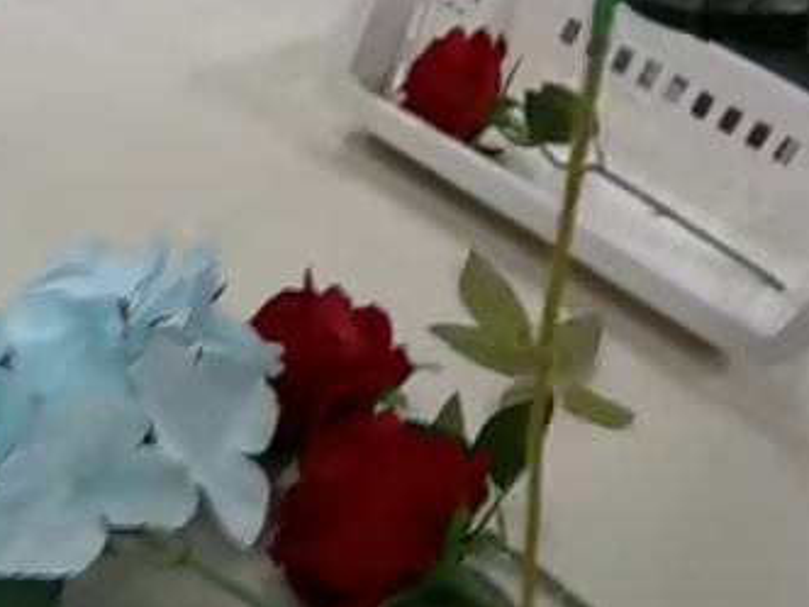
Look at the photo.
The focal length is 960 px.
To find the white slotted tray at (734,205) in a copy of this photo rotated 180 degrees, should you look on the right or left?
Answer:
left
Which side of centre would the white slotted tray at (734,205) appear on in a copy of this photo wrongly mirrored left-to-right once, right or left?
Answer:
left
